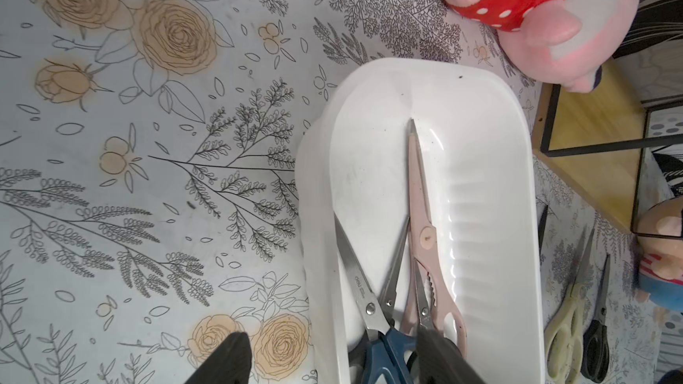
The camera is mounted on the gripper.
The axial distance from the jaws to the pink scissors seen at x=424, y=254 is 10.4 cm.
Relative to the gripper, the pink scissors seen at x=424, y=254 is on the right.
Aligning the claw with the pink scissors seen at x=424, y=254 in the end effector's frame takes 7.6 cm right and 4.8 cm down.
